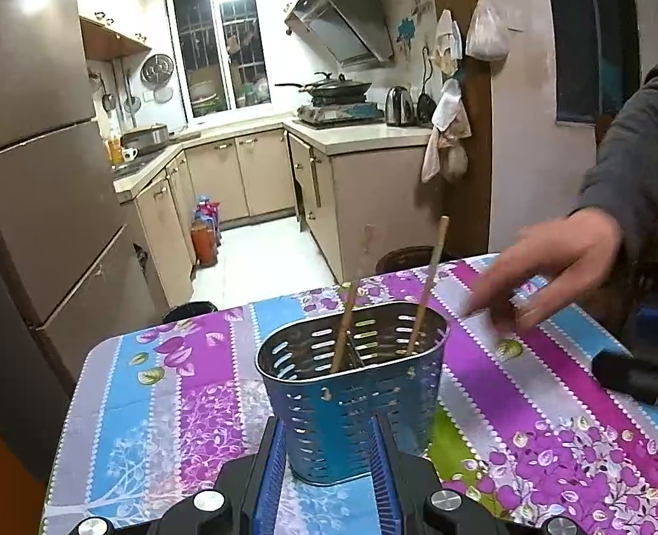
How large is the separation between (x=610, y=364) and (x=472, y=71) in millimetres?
1469

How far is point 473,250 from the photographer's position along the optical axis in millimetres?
1667

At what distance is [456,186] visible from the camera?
1.637 metres

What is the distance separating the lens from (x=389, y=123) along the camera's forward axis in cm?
190.1

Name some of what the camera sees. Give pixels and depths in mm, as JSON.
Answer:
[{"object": "perforated blue metal utensil holder", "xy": [356, 392], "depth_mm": 279}]

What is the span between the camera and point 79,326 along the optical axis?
74.0 cm

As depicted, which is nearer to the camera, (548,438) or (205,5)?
(548,438)

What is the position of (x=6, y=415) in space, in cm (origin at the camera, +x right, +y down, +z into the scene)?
(-77.4, 31.6, 64.7)

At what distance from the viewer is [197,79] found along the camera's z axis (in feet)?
10.042

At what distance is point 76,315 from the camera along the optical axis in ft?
2.407

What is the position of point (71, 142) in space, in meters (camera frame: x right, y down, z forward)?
(-0.636, -0.338, 0.795)

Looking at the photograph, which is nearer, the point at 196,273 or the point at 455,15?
the point at 455,15

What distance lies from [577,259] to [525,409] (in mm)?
200

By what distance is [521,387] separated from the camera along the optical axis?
16.01 inches

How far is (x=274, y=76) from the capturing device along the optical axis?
316.8 cm

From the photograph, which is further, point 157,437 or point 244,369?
point 244,369

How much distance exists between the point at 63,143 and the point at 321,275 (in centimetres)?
166.0

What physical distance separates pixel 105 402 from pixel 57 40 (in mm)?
907
